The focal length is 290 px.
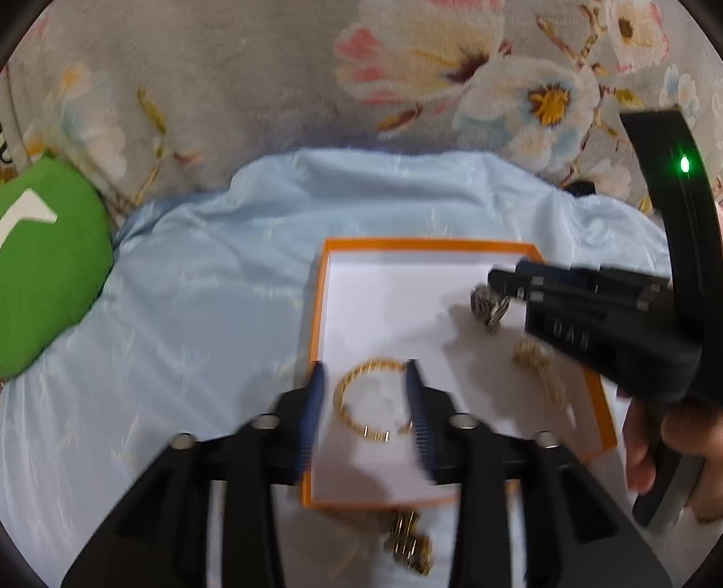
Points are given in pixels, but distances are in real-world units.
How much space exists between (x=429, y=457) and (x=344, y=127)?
0.323m

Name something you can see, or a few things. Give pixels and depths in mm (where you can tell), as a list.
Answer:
- silver watch (489, 307): 204 mm
- gold watch (407, 542)
- grey floral blanket (318, 85): 239 mm
- gold bracelet (364, 400)
- green cushion (39, 266)

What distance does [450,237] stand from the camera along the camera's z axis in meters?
0.271

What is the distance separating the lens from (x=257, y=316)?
0.755ft

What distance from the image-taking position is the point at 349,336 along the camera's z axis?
8.52 inches

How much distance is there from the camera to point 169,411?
0.164 metres

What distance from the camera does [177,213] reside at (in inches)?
11.63

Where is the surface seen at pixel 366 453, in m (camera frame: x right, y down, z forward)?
(0.003, 0.098, 0.157)

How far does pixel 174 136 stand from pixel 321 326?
287 mm

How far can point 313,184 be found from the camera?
28.2cm

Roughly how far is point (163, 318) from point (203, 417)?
10.4 cm

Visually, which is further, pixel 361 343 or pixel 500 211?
pixel 500 211

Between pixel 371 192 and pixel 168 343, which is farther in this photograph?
pixel 371 192

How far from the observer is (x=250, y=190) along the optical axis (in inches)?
10.77

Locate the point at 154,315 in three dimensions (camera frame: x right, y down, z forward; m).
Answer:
(-0.190, 0.020, 0.211)

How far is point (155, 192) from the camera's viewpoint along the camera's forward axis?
30.0cm

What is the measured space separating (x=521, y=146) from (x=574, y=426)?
33.3 cm

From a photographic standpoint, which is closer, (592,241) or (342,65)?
(342,65)
